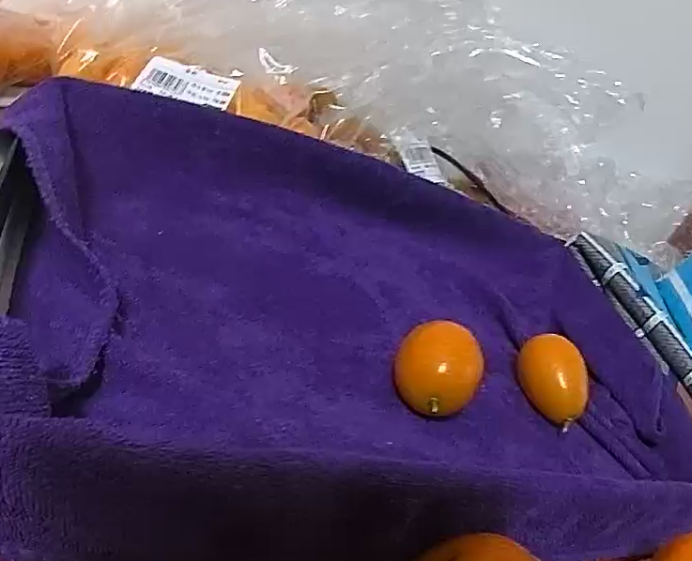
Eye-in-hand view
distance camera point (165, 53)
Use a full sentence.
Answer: Seen from the camera, point (165, 53) lies at a depth of 32.8 centimeters.
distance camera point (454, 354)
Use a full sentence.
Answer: Seen from the camera, point (454, 354) lies at a depth of 19.7 centimeters.
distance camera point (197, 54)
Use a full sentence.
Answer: Seen from the camera, point (197, 54) lies at a depth of 33.6 centimeters.
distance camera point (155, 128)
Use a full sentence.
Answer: Seen from the camera, point (155, 128) lies at a depth of 25.2 centimeters.
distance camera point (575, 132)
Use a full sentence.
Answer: Seen from the camera, point (575, 132) lies at a depth of 49.0 centimeters.
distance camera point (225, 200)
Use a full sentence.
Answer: Seen from the camera, point (225, 200) lies at a depth of 26.8 centimeters.
